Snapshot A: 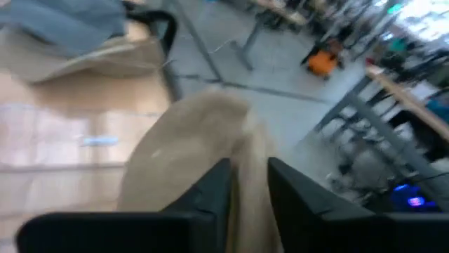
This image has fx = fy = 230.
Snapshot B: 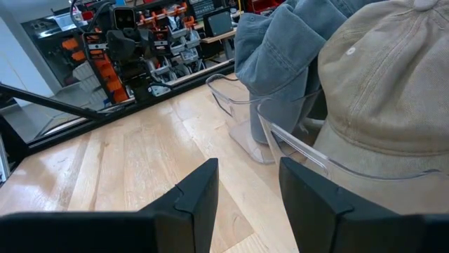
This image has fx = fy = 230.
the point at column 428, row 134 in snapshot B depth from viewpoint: 0.6 feet.
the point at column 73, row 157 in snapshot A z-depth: 0.9 feet.
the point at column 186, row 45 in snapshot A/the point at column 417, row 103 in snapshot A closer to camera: The point at column 417, row 103 in snapshot A.
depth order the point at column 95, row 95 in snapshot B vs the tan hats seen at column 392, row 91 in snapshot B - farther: The point at column 95, row 95 in snapshot B.
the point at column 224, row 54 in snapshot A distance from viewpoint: 9.7 feet.
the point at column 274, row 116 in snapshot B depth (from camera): 1.0 feet.
